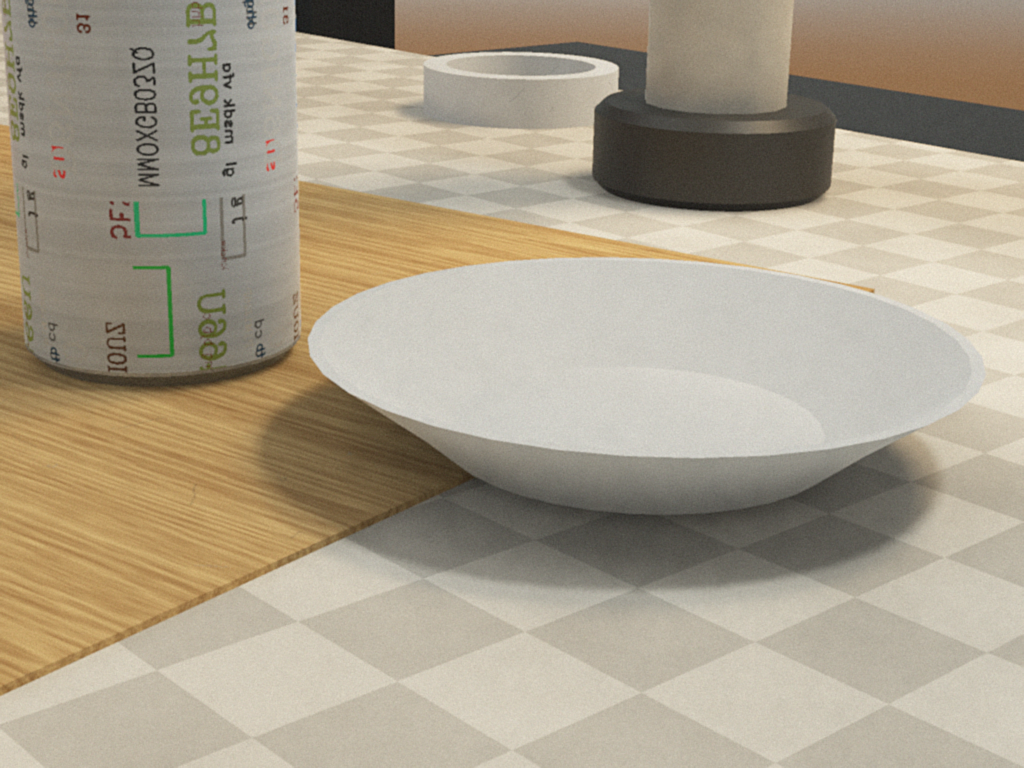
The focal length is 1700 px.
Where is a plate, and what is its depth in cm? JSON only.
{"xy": [645, 377], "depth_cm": 43.9}
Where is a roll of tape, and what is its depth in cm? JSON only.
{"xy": [516, 93], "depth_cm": 81.5}
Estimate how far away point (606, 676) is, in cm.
29.7
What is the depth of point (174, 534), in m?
0.347
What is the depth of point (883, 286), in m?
0.554
